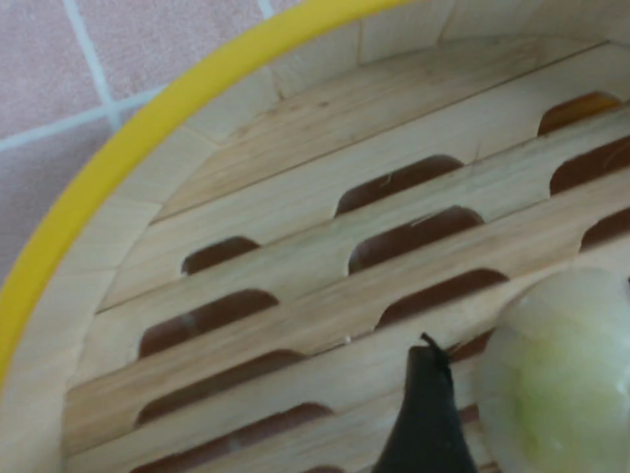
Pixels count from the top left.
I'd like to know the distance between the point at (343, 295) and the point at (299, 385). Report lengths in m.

0.02

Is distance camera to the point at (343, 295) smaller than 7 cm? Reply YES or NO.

NO

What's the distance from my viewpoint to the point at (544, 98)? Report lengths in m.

0.14

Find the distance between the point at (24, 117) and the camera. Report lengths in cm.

15

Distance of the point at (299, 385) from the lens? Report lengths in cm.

14

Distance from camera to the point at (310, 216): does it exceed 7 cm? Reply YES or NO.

YES

